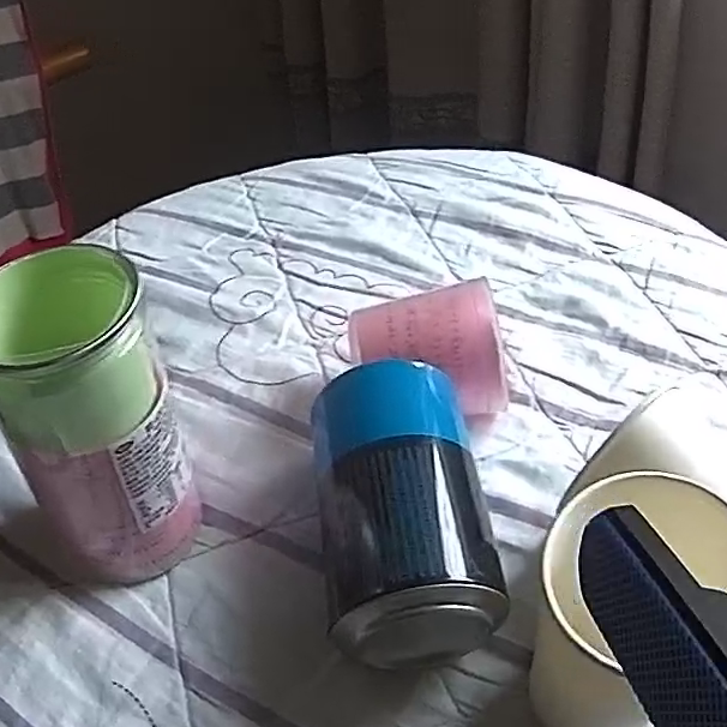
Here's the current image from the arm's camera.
Q: Teleop here, how wide is the blue-capped dark can located at (415, 580) so I can set the jaws? A rough figure will do.
A: 6 cm.
Q: Between the blue-capped dark can located at (415, 580) and the pink cup located at (449, 330), which is at greater depth?
A: The pink cup.
